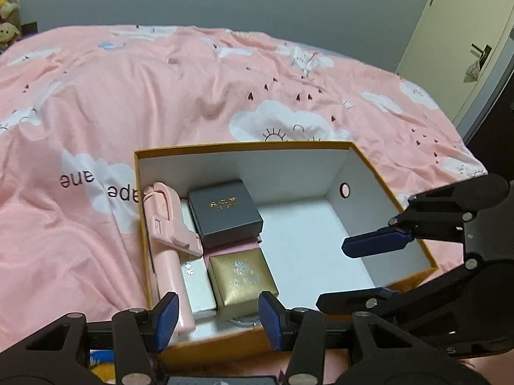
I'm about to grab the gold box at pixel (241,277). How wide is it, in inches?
Roughly 2.4 inches.
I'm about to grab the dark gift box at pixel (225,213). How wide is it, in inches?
Roughly 3.0 inches.
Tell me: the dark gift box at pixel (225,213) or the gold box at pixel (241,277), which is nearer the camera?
The gold box is nearer the lens.
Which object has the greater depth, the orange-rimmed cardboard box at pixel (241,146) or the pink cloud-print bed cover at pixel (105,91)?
The pink cloud-print bed cover, I'd say.
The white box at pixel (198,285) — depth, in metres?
Estimated at 0.298 metres.
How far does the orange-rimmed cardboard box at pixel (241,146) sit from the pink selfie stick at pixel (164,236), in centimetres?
Best guess: 14.0 centimetres.
